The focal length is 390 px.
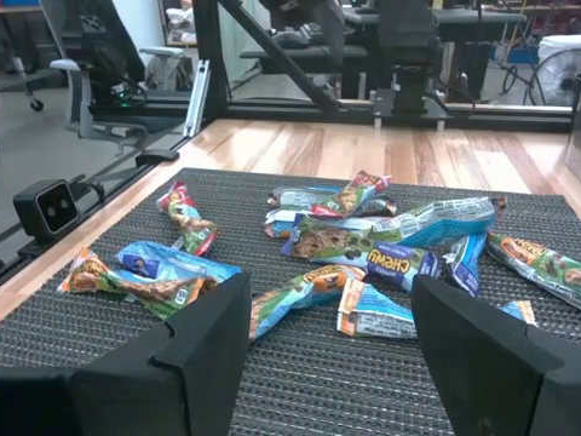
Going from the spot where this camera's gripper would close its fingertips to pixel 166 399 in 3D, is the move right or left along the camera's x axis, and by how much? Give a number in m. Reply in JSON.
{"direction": "left", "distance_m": 0.028}

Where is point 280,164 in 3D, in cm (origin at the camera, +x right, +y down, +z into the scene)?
(-1.4, -7.6, 56.3)

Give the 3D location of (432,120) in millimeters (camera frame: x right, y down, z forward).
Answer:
(252, -173, 697)

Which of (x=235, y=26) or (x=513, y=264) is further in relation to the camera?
(x=235, y=26)

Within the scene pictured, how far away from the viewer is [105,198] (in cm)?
48.1

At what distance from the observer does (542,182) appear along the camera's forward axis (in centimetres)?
49.8

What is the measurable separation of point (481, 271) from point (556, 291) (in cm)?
5.6

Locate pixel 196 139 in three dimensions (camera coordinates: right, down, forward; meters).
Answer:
(-0.159, -0.132, 0.672)

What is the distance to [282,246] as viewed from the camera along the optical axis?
378mm

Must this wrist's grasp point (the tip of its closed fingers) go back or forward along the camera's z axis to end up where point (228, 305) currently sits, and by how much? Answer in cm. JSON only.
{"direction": "back", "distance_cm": 2.6}

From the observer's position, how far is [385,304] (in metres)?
0.27

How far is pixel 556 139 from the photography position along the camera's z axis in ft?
2.11

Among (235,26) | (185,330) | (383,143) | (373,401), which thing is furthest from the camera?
(235,26)

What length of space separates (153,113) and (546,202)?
2.342 feet

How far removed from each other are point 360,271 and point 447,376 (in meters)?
0.22

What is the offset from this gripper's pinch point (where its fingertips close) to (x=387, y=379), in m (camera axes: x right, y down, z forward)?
(0.049, 0.081, 0.134)

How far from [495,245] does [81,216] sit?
41.9cm

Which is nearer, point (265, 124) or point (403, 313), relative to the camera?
point (403, 313)

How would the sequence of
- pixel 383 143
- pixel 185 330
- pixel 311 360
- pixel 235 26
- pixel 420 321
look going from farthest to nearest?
pixel 235 26, pixel 383 143, pixel 311 360, pixel 420 321, pixel 185 330

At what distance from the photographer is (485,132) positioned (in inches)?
26.82

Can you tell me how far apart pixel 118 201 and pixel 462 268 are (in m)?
0.39

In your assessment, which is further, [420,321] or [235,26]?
[235,26]

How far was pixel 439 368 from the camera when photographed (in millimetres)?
90

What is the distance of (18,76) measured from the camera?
11.525ft

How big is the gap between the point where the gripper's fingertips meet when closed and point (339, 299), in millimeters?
197

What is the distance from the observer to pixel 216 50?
0.71 metres

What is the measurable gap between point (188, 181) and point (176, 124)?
1.109ft
